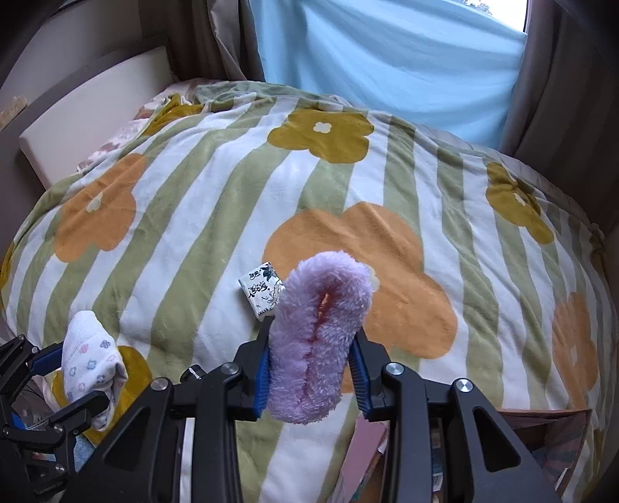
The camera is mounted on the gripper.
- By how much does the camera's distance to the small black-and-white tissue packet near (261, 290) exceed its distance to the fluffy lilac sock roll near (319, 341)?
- about 19.1 centimetres
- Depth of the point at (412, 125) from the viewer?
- about 54.2 centimetres
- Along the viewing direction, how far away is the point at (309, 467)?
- about 19.9 centimetres
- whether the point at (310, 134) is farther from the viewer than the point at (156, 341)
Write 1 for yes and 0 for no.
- 1
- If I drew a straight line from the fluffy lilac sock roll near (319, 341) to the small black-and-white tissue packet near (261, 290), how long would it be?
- about 20.1 centimetres
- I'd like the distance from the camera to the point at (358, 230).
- about 35.5 centimetres
